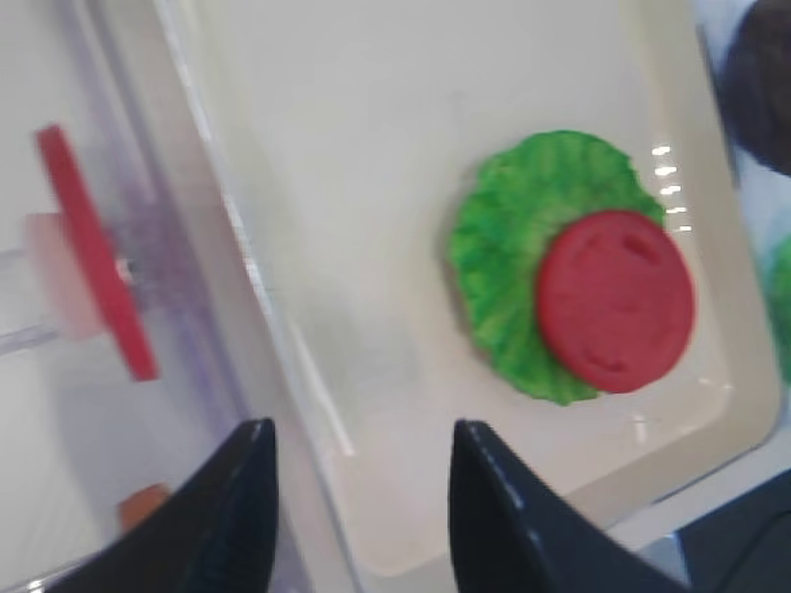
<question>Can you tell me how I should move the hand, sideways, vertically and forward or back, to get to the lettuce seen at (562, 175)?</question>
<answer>9.1 cm right; 1.1 cm up; 19.2 cm forward.</answer>
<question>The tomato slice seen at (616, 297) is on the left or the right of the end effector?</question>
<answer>Right.</answer>
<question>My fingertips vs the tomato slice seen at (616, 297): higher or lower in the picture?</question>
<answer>Lower.</answer>
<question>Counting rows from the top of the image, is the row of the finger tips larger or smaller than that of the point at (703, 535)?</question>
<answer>Smaller.</answer>
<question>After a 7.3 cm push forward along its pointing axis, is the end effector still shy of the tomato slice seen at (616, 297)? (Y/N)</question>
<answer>Y.</answer>
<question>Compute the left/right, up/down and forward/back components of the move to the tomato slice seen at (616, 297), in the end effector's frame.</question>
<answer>11.3 cm right; 3.8 cm down; 16.8 cm forward.</answer>
